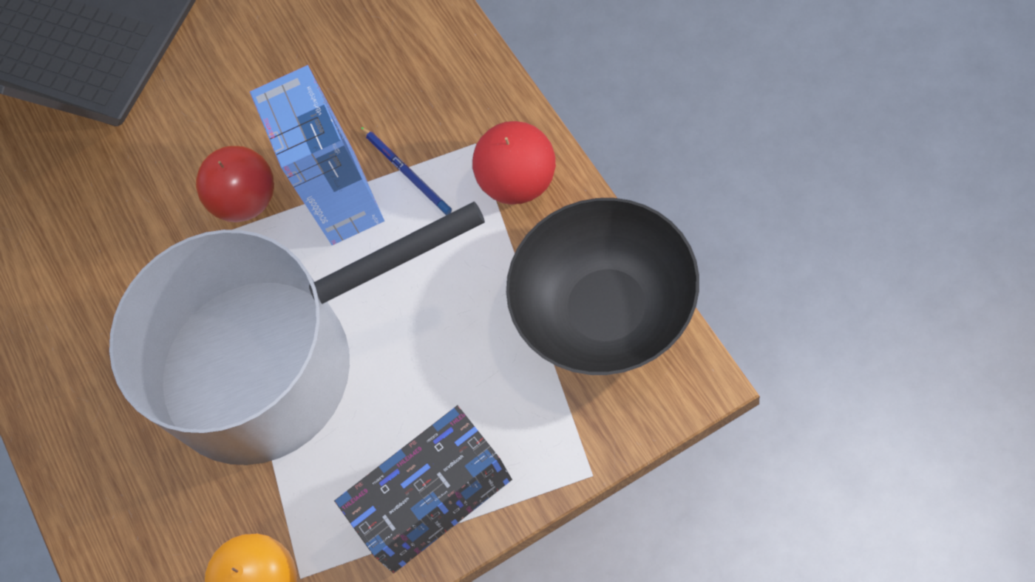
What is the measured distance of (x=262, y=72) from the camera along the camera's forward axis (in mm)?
1453

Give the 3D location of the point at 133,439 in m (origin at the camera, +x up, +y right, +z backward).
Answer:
(-0.147, -0.379, -1.300)

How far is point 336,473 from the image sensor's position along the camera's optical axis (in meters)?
1.253

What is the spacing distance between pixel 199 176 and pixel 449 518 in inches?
17.28

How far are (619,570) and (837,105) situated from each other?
2.860ft

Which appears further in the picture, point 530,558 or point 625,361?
point 530,558

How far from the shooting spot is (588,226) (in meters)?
1.286

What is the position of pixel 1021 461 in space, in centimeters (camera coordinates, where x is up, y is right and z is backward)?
(-25.4, 74.8, -195.5)

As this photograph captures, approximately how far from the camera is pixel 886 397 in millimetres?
2024

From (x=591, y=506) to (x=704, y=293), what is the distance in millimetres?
961

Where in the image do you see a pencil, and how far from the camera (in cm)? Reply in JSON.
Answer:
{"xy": [407, 172], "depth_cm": 136.3}

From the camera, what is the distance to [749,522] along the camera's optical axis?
77.94 inches

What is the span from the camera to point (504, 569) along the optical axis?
2.007m

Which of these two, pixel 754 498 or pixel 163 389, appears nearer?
pixel 163 389

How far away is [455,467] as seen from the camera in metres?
1.160

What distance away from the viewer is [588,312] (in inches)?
50.27

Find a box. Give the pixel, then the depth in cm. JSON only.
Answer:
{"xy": [423, 490], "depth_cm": 115.6}

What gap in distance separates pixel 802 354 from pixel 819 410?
0.095 meters

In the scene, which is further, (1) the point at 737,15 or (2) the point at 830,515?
(1) the point at 737,15
